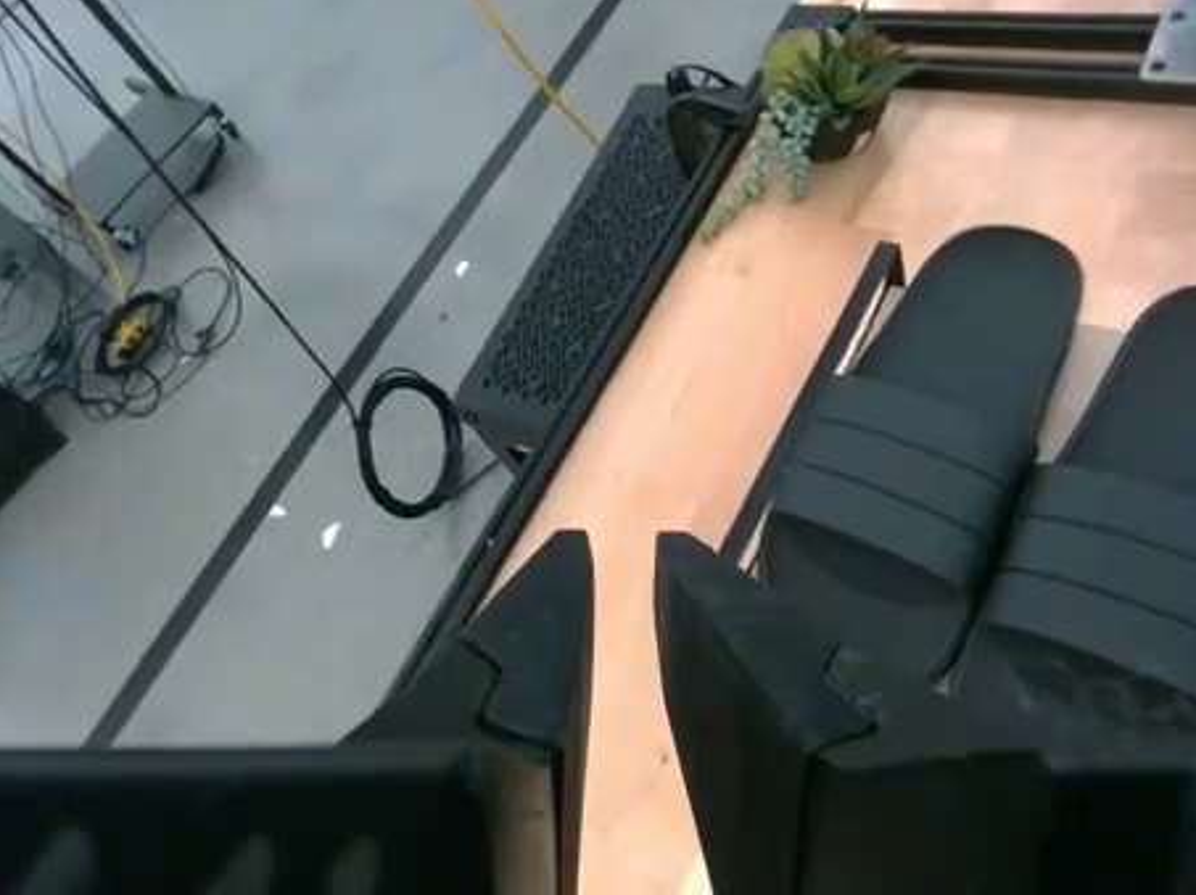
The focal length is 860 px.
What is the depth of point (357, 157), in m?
2.56
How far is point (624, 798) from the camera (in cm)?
51.4
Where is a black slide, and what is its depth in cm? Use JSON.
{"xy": [917, 447], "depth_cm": 34.2}
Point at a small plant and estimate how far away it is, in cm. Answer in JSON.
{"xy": [835, 67], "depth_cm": 64.2}
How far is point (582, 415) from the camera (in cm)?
66.2
